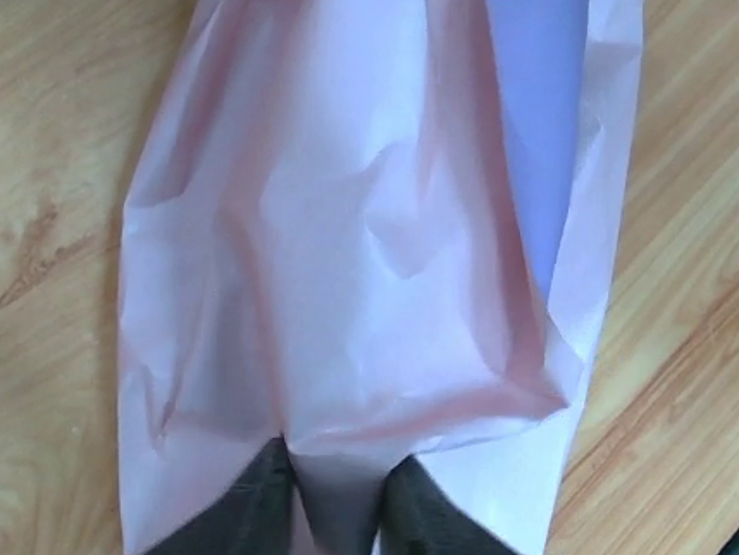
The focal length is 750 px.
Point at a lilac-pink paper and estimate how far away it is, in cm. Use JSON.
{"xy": [379, 183], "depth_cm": 12.2}
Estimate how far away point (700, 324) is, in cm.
22.8
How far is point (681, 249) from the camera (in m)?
0.221
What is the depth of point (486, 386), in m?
0.135
